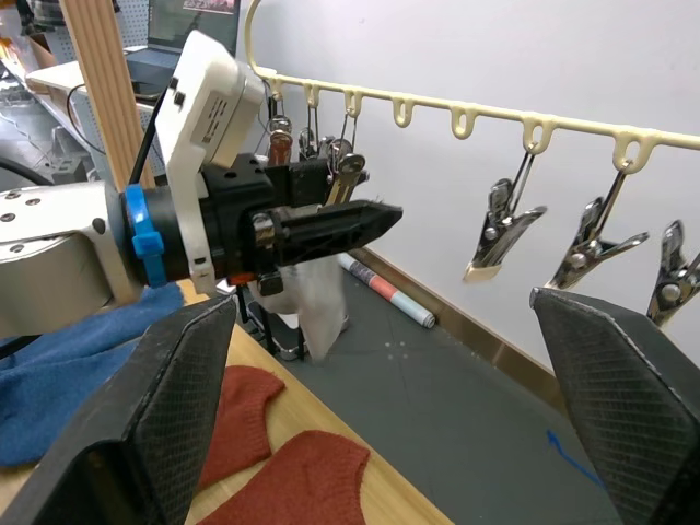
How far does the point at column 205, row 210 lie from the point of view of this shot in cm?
roughly 19.4 cm
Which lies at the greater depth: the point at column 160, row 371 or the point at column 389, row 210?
the point at column 389, row 210
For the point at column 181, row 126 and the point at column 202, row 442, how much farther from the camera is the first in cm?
roughly 8.3 cm
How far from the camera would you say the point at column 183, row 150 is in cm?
roughly 16.9 cm
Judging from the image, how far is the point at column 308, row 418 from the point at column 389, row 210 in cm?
roughly 20.0 cm
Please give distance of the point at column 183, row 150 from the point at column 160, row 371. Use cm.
roughly 12.4 cm
